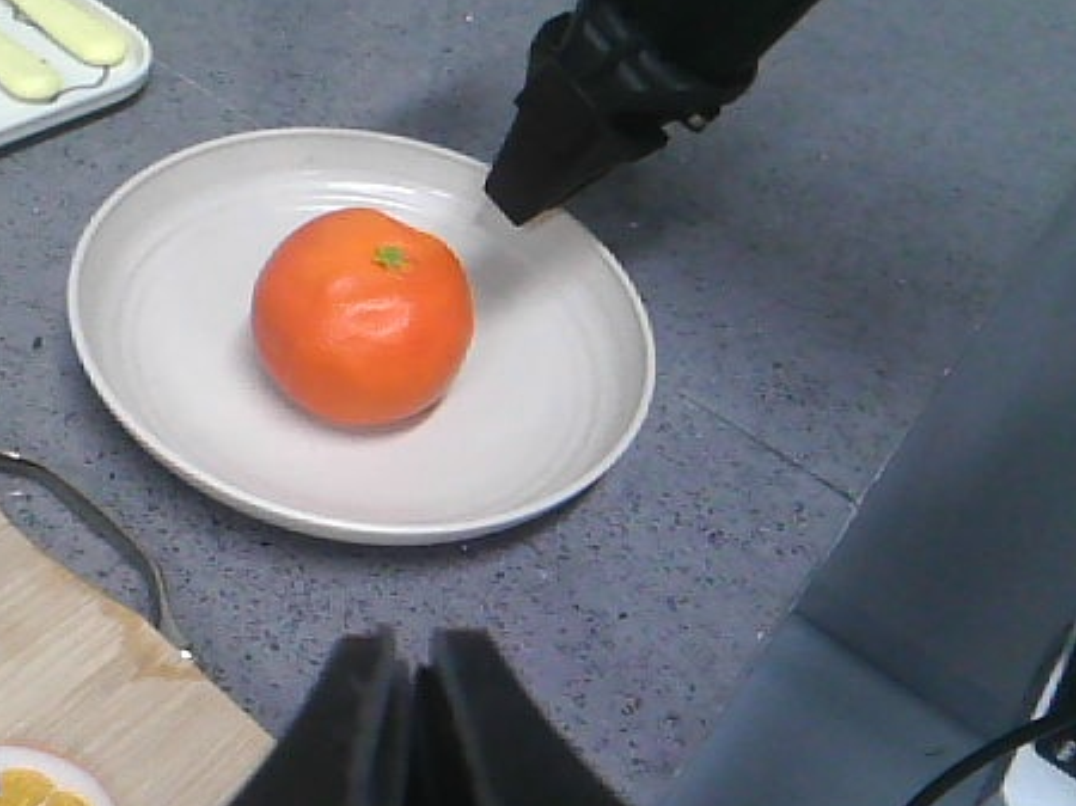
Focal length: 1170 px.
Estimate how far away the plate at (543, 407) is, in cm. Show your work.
Physical span ≈ 19.4 cm
Edge pixels: (75, 337), (651, 337)
Apparent span = 651 − 75 = 576 px
Depth = focal length × physical span / apparent span = 1170 × 19.4 / 576 = 39.4 cm
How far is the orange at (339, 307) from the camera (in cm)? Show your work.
Physical span ≈ 6.9 cm
Edge pixels: (264, 270), (459, 367)
Apparent span = √((459 − 264)² + (367 − 270)²) = 218 px
Depth = focal length × physical span / apparent span = 1170 × 6.9 / 218 = 37.0 cm
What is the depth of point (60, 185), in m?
0.45
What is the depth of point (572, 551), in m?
0.37
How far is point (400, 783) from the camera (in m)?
0.11
